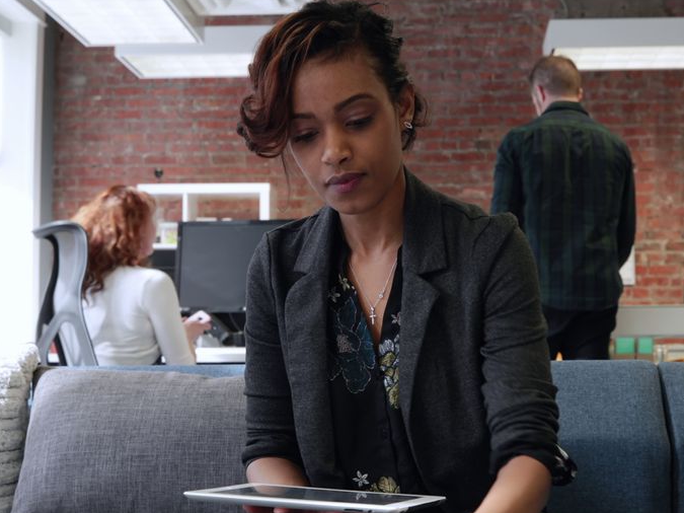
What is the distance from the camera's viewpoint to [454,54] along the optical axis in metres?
7.25

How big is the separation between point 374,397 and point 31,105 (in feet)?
20.9

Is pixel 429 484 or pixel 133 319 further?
pixel 133 319

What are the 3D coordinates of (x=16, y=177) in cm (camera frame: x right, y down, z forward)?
(-224, -54, 731)

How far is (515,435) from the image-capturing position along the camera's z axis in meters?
1.27

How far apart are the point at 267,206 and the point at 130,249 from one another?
3.43m

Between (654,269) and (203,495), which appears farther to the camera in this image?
(654,269)

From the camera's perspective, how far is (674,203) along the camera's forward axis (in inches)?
276

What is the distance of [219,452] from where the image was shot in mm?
2082

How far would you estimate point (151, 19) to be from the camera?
494 cm

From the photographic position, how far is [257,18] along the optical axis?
7328 mm

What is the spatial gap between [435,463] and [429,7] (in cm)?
628

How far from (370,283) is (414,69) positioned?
5.95 m

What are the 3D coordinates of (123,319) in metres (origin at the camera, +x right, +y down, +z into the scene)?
(-0.77, 0.22, 3.71)

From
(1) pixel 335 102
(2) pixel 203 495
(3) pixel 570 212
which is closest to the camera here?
(2) pixel 203 495

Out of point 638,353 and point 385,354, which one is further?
point 638,353

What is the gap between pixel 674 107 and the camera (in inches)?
277

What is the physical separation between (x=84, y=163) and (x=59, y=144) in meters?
0.24

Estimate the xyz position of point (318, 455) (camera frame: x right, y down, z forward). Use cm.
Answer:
(-3, 27, 142)

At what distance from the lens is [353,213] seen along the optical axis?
1.40m

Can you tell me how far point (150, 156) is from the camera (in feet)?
24.5

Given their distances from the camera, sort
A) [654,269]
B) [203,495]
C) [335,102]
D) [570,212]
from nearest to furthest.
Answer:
[203,495], [335,102], [570,212], [654,269]

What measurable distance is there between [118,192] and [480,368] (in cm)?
270
